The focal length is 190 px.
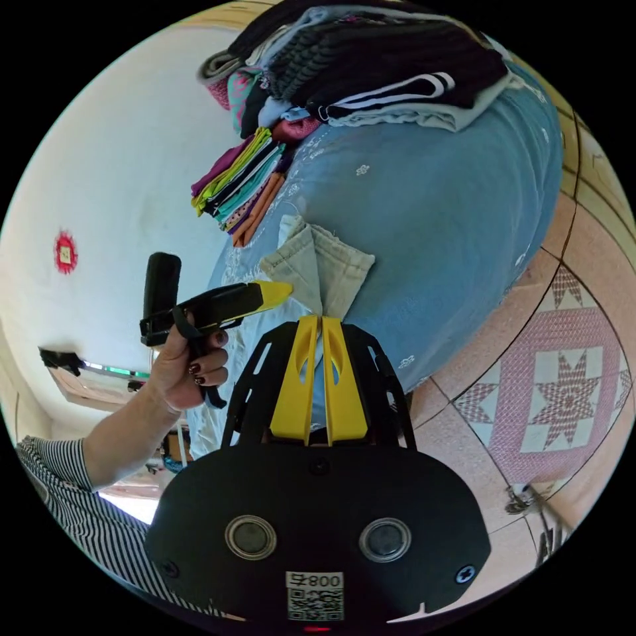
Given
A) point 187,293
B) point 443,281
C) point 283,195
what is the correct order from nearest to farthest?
point 443,281 → point 283,195 → point 187,293

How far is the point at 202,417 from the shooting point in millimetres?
818

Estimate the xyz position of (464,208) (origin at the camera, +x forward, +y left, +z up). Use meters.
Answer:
(0.177, -0.195, 0.155)

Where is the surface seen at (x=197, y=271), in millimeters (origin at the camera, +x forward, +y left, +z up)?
(1327, 1026, 424)

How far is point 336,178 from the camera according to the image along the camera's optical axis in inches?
15.02

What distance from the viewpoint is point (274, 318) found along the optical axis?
438mm

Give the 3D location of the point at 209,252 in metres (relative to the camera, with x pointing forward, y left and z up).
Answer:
(1.277, 0.895, 0.566)

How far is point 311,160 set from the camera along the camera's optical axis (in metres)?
0.516

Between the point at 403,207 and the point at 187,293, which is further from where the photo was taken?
the point at 187,293

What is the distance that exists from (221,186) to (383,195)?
0.714m

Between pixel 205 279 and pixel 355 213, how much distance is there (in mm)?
1530

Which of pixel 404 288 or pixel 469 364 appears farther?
pixel 469 364

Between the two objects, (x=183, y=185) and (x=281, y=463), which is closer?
(x=281, y=463)

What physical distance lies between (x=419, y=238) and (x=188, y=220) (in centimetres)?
151.7

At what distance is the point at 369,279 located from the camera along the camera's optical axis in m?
0.269

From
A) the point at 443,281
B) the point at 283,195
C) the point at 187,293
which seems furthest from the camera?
the point at 187,293

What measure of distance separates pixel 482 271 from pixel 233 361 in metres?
0.704

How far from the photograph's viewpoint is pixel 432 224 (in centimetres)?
20.6

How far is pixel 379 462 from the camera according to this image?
45mm

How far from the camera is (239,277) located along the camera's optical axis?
0.782 meters

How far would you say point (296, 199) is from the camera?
522 mm

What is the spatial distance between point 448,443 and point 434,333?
0.826m

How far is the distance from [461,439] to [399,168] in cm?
104.1
